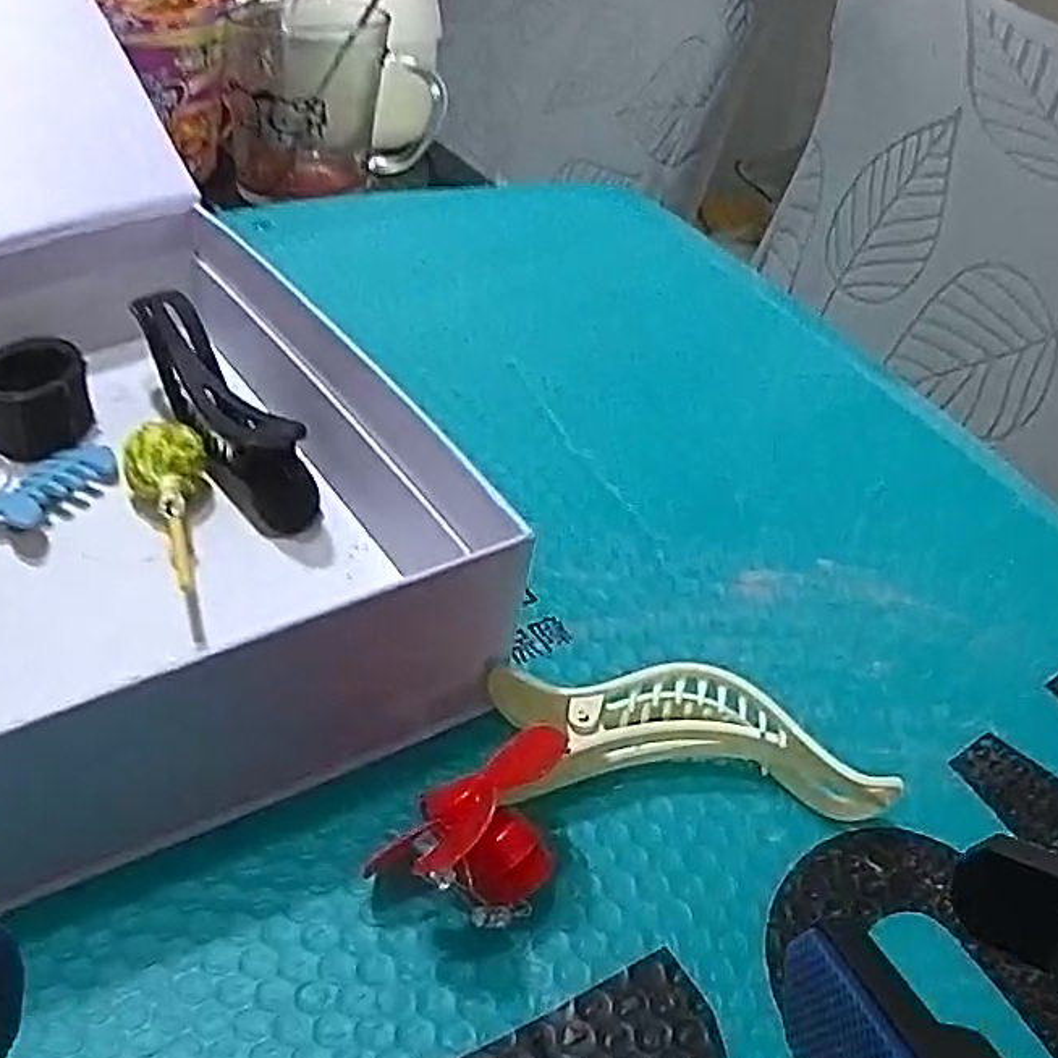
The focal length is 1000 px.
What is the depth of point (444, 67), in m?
0.863
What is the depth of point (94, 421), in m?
0.339
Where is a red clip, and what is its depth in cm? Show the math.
Position in the image: (473, 845)
Edge pixels: (440, 786), (550, 876)
Apparent span = √((550 − 440)² + (876 − 786)²) = 142 px
Physical span ≈ 3.2 cm
Depth = focal length × physical span ÷ apparent span = 1000 × 3.2 ÷ 142 = 22.5 cm
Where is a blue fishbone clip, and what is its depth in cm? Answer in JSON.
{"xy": [76, 473], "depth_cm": 31.1}
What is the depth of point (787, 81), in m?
1.841
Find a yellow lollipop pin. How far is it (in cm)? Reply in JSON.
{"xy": [167, 458], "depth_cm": 29.3}
